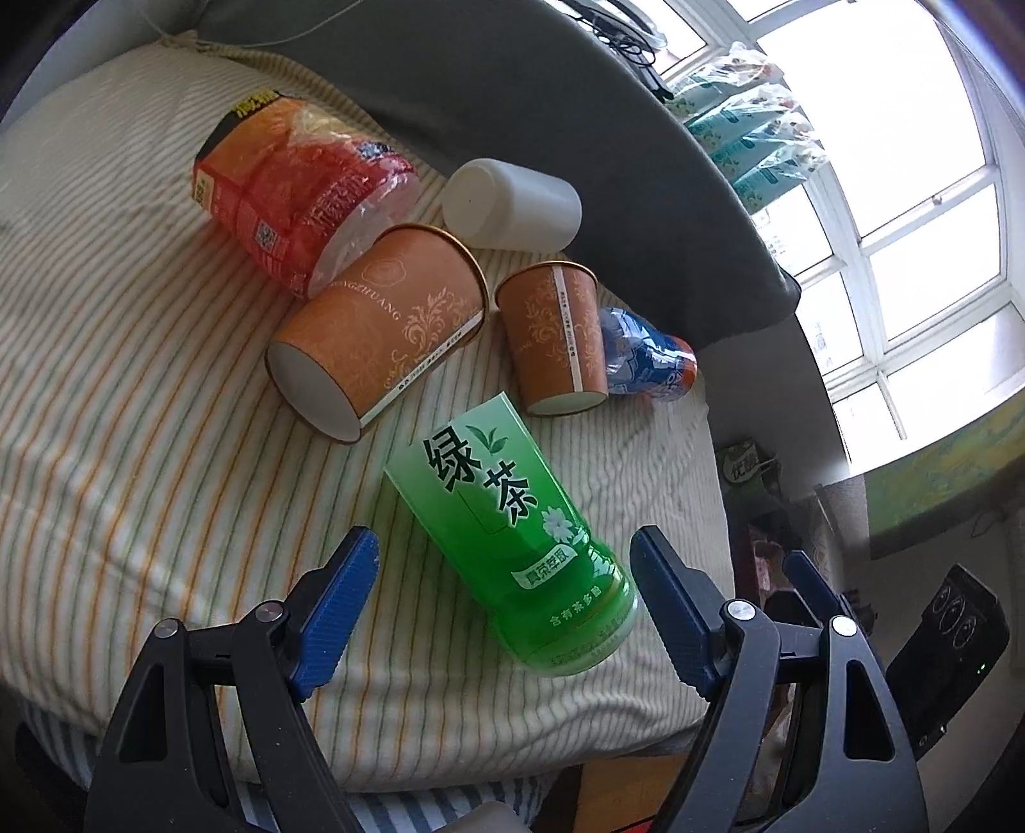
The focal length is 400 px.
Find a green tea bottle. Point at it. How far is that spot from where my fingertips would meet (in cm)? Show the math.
Where the fingertips would meet: pixel (504, 528), depth ≈ 13.1 cm
Green tea bottle: pixel (512, 532), depth ≈ 13.6 cm
Ahead = object depth - fingertip depth = 13.6 - 13.1 = 0.5 cm
Right of the fingertips ≈ 0.3 cm
Down from the fingertips ≈ 0.3 cm
Total distance = sqrt(ahead^2 + right^2 + down^2) = sqrt(0.5^2 + 0.3^2 + 0.3^2) = 0.7 cm
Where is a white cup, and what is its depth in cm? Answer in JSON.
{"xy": [512, 206], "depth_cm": 23.5}
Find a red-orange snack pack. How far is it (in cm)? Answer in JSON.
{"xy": [288, 186], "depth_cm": 11.6}
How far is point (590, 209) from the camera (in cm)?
37.8
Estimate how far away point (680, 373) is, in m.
0.315
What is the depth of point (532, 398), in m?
0.229
